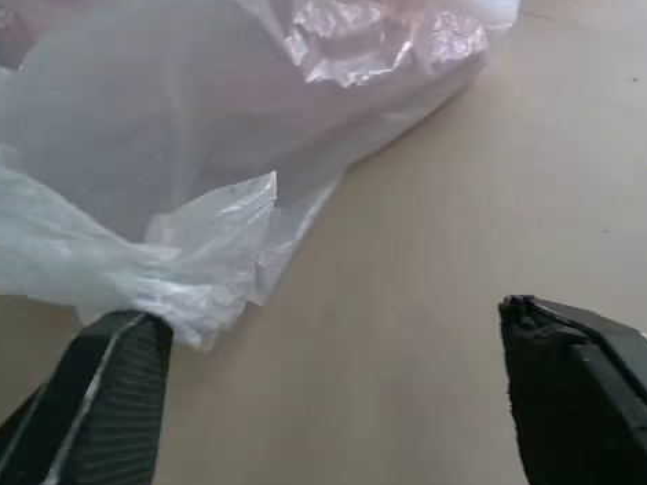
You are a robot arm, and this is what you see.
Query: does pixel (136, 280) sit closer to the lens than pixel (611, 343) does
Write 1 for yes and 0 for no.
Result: 0
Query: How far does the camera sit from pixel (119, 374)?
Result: It's roughly 7.0 centimetres from the lens.
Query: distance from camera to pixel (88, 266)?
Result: 9.3 centimetres from the camera.
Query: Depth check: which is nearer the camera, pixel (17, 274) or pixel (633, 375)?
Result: Pixel (633, 375), I think.
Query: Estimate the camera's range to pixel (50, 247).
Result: Estimated at 9.4 centimetres.
